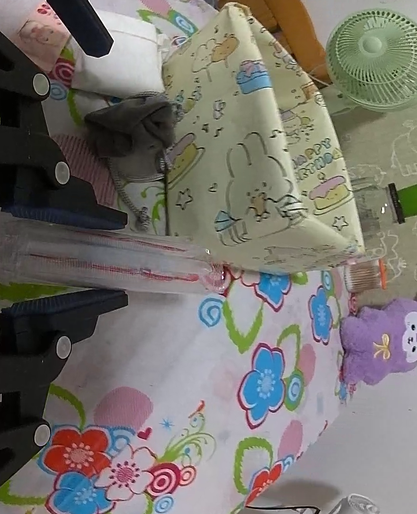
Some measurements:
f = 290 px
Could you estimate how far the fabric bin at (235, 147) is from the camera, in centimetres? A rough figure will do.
16 centimeters
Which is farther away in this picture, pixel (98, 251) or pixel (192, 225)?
Pixel (192, 225)
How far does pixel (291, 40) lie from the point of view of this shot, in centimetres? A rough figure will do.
65 centimeters
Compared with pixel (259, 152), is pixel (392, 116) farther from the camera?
Yes
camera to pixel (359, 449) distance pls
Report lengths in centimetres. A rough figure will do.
50 centimeters
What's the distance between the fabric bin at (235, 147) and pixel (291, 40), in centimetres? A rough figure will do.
79 centimeters
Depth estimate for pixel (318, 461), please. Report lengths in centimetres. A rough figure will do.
56 centimeters
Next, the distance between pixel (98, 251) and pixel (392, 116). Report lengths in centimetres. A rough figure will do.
70 centimeters
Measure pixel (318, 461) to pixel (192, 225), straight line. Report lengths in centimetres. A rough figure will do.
71 centimeters
